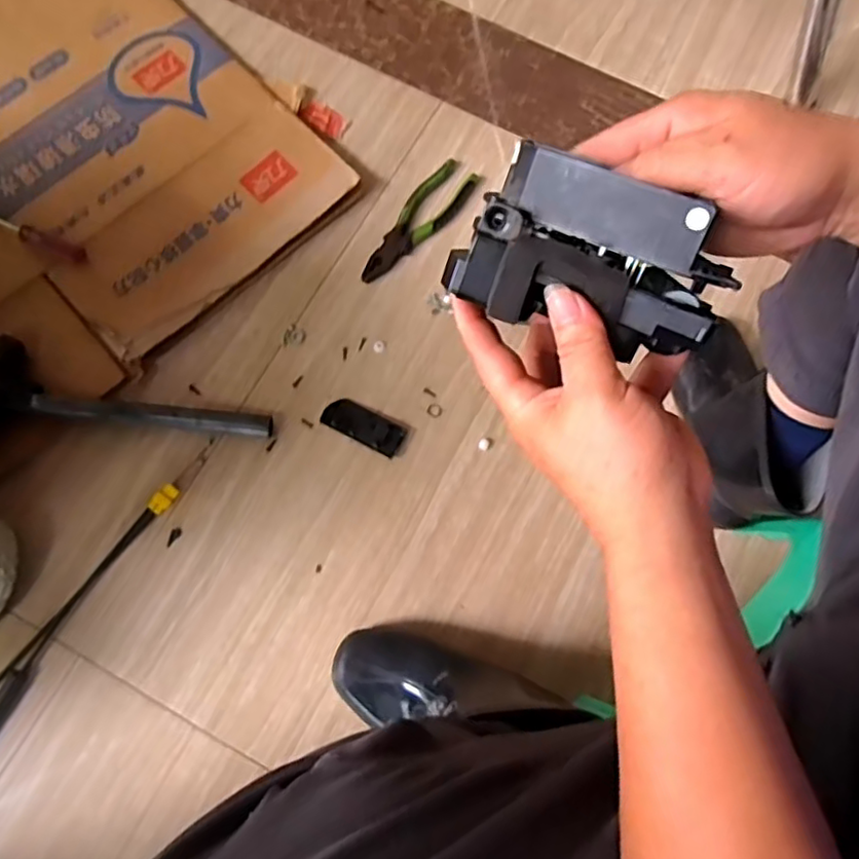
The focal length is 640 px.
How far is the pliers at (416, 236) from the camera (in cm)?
80.1
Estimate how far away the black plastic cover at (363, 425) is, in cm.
72.8
